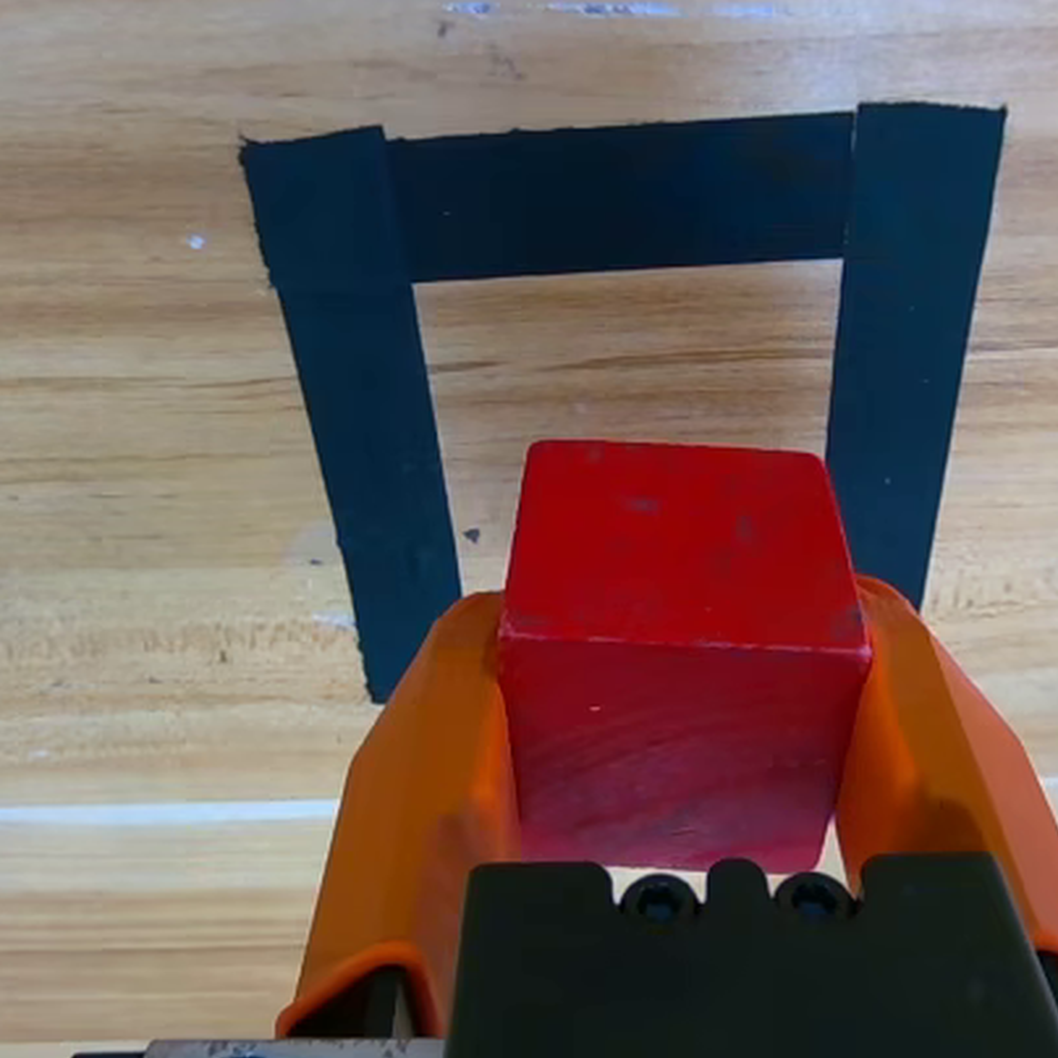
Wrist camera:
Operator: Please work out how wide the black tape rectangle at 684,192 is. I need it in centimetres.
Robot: ~1.9 cm
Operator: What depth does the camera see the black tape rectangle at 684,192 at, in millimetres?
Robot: ~142 mm
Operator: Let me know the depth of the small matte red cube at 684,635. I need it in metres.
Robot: ~0.115 m
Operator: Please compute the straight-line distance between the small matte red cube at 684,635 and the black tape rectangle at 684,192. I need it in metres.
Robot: ~0.065 m
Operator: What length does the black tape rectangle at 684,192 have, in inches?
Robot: ~2.4 in
